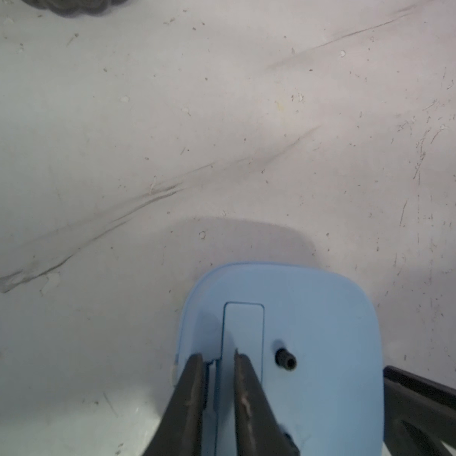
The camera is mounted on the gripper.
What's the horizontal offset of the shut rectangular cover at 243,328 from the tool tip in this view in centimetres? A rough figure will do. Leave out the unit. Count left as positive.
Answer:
-1
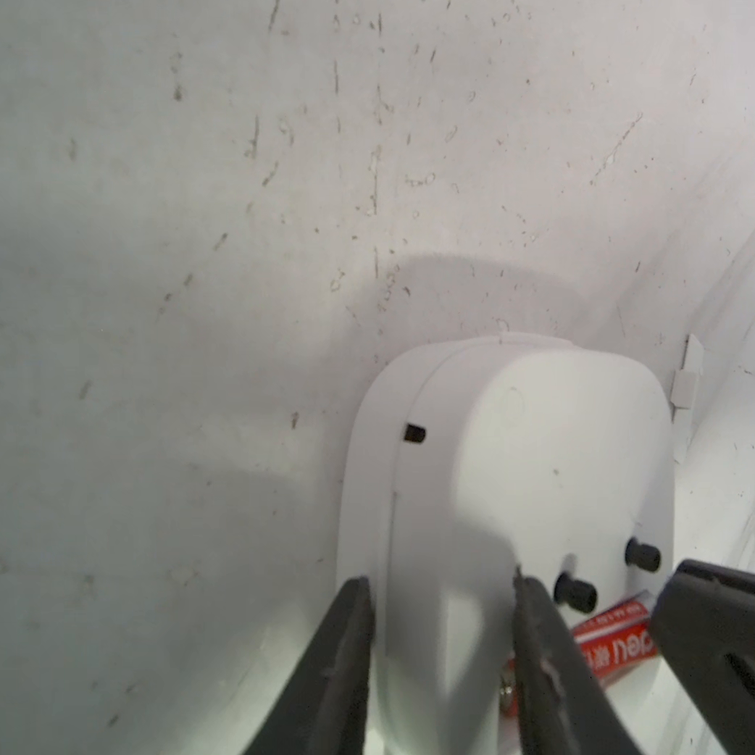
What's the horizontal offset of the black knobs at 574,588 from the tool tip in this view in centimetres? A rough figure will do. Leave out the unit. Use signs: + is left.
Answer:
-3
